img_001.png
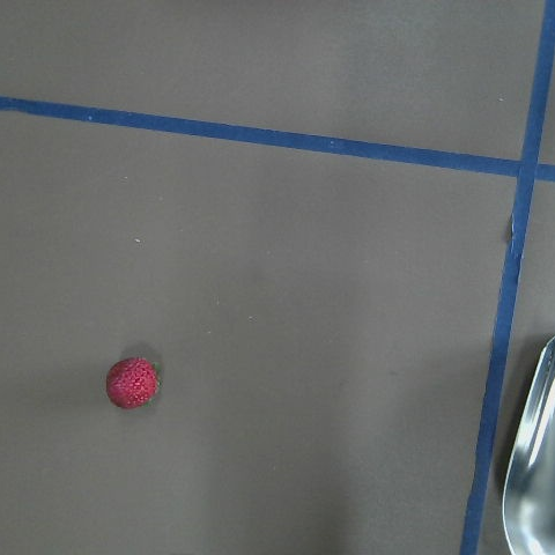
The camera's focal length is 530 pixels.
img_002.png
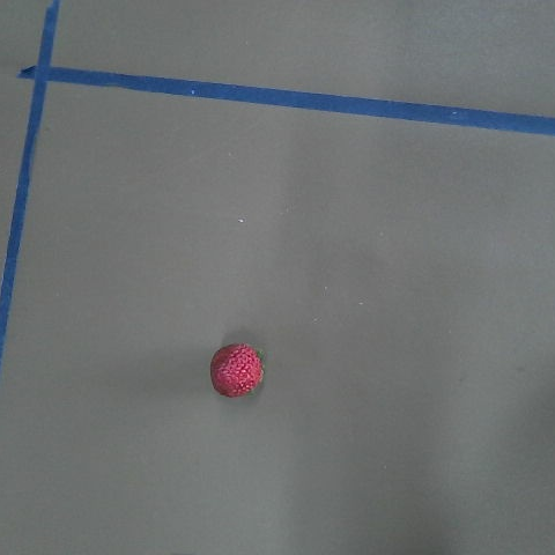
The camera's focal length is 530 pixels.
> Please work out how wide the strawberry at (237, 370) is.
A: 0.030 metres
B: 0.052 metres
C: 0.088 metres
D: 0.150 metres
A
